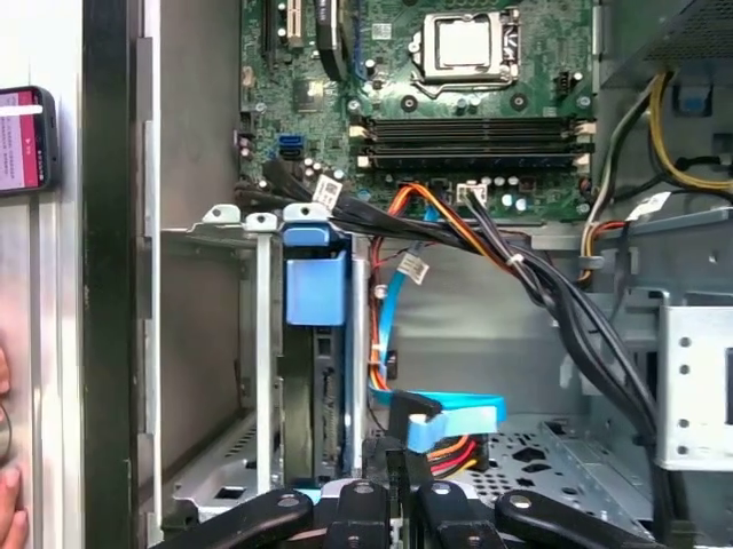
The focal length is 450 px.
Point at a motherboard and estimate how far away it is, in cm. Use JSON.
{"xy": [454, 96], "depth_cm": 31.1}
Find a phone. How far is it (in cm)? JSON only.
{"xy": [29, 142], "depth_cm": 33.6}
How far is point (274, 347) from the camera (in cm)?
18.7
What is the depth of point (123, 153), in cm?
16.5
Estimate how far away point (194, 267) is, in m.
0.26
